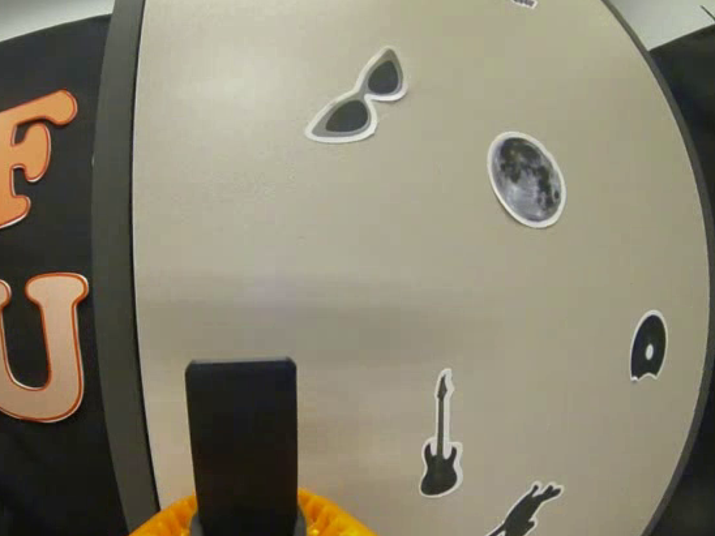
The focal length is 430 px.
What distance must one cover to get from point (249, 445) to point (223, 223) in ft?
0.29

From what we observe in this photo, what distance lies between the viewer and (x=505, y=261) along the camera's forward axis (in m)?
0.17

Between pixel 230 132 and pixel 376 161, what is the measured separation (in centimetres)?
5.6

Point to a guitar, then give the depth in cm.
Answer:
[439, 438], 15.8 cm

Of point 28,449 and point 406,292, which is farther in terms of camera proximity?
point 28,449

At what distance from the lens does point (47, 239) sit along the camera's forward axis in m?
0.56

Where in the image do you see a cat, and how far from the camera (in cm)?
(518,519), 16.9 cm

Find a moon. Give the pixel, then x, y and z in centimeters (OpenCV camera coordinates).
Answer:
(526, 179), at (7.6, -4.5, 17.4)

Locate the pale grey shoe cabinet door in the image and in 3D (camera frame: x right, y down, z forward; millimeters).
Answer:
[312, 258], at (-16, -4, 153)

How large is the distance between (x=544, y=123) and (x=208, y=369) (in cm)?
18.9

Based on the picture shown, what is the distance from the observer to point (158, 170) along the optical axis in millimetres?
143

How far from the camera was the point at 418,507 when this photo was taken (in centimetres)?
15.4

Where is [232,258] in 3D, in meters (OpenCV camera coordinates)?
(-0.044, -0.004, 0.146)

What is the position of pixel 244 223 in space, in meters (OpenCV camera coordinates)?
(-0.039, -0.019, 0.148)

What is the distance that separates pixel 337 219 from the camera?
0.15 m

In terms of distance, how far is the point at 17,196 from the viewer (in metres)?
0.56

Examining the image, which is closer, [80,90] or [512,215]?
[512,215]

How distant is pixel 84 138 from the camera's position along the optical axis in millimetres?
595

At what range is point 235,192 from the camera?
14.8 centimetres

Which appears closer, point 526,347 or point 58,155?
point 526,347

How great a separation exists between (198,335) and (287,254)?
46mm
